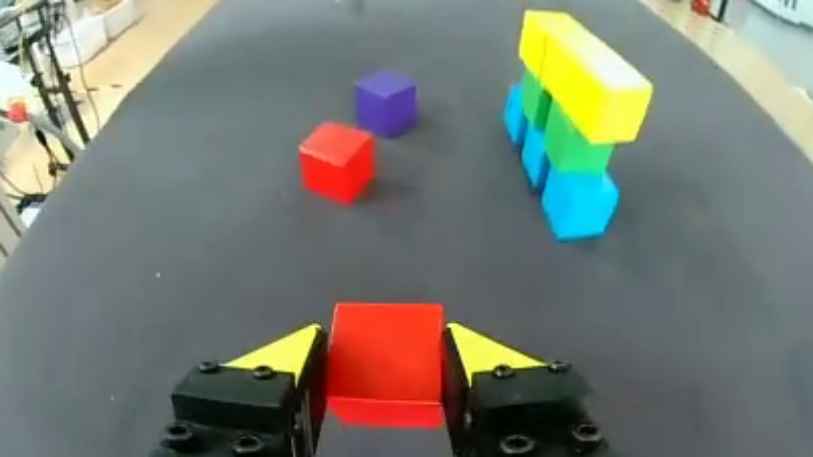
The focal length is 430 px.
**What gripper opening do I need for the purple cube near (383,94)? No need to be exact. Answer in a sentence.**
For the purple cube near (383,94), the width is 4 cm.

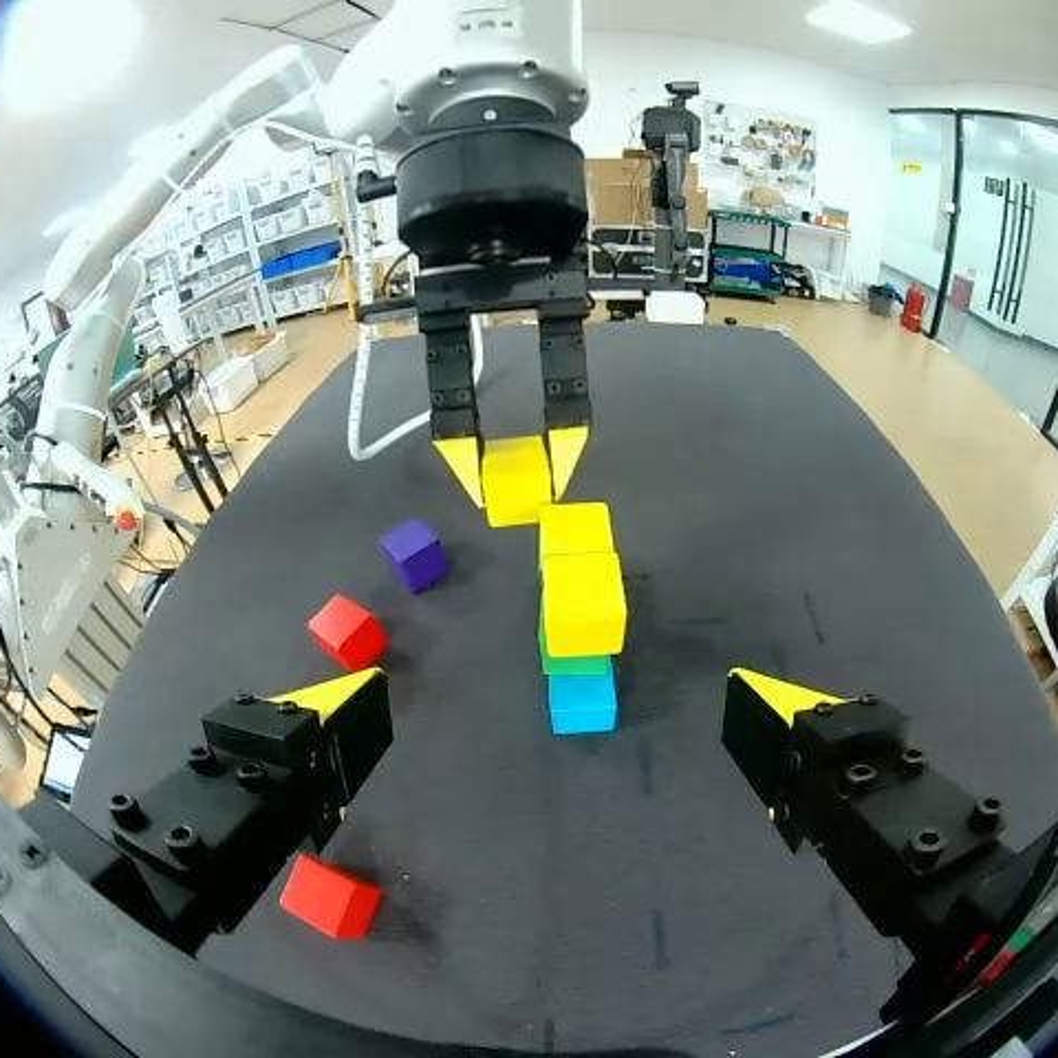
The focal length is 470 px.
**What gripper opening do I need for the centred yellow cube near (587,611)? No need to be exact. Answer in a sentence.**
For the centred yellow cube near (587,611), the width is 3 cm.

